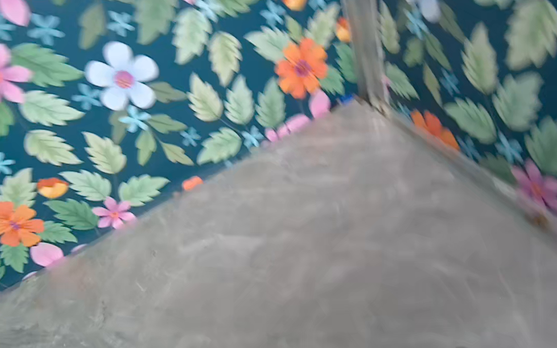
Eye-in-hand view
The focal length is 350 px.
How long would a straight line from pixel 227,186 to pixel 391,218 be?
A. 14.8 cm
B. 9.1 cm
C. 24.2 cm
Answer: C
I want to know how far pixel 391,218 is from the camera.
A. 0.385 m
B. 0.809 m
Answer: A
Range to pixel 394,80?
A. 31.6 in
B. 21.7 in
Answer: B
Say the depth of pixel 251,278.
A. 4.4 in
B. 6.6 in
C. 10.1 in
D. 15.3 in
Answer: D
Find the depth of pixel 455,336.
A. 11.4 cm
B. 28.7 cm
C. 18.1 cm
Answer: B
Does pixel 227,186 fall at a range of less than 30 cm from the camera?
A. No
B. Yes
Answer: A
